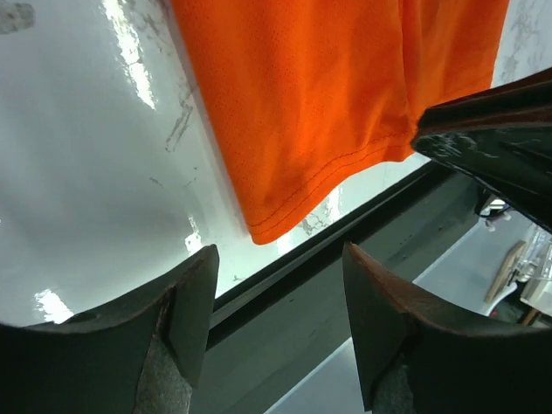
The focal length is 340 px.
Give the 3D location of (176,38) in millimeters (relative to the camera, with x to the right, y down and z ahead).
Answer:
(-33, -56, 114)

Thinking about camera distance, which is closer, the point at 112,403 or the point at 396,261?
the point at 112,403

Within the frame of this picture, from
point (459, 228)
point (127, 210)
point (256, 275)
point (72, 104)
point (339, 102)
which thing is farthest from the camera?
point (459, 228)

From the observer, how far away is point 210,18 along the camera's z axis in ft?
0.368

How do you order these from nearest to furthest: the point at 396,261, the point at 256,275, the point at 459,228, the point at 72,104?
the point at 72,104 → the point at 256,275 → the point at 396,261 → the point at 459,228

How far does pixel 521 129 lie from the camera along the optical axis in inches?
5.16

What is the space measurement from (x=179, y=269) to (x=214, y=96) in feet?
0.205

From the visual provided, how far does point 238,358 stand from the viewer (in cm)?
22.0

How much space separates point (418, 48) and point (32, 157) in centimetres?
17.8

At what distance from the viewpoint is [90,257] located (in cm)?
12.9

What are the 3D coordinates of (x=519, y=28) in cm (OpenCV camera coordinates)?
(19.5, -14.3, 26.9)

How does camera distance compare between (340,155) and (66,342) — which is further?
(340,155)

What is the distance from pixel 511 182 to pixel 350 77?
0.090 metres

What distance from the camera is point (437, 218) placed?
0.331 metres

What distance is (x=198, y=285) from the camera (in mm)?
115

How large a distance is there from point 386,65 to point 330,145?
4.7 cm

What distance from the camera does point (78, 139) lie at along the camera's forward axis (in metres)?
0.109

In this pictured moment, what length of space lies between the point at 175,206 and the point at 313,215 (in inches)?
3.58

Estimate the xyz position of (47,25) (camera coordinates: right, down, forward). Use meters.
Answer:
(-0.061, -0.049, 0.092)

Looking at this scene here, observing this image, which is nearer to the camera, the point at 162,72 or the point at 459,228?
the point at 162,72

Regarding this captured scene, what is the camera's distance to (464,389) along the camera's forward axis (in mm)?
55

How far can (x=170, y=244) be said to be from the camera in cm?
15.0

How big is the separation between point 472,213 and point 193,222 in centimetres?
35.3
